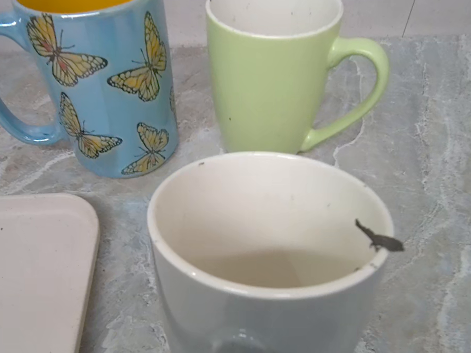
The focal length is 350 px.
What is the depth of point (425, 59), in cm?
37.6
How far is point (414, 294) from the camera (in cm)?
21.7
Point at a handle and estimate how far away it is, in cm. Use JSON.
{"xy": [367, 48], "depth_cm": 20.7}
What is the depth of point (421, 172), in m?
0.279
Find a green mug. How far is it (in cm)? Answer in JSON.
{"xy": [276, 46], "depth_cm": 19.7}
